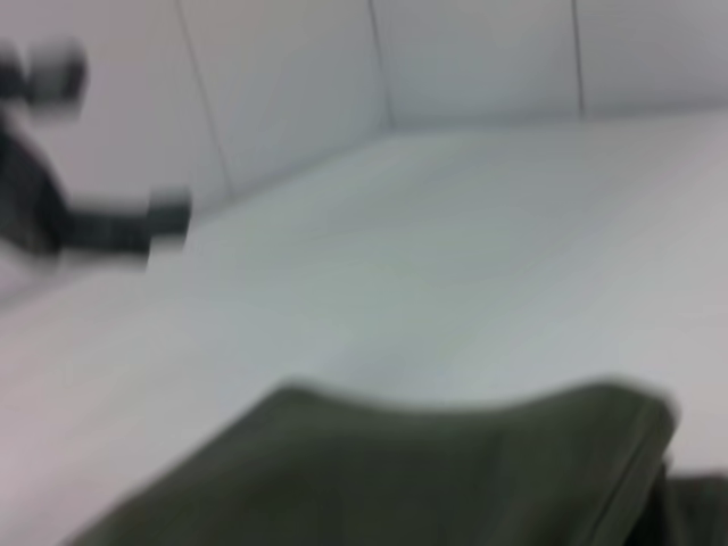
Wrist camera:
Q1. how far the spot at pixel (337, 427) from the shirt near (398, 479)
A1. 61 millimetres.

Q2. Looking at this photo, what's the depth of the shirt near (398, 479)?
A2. 329 millimetres.

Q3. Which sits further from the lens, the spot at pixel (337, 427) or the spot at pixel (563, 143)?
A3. The spot at pixel (563, 143).

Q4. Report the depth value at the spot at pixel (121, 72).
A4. 925 millimetres.

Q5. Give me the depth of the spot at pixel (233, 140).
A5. 1075 millimetres.

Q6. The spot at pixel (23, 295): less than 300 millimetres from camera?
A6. No.

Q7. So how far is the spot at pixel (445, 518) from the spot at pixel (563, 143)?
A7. 611 millimetres.

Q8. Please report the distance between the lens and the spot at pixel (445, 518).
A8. 300 millimetres.

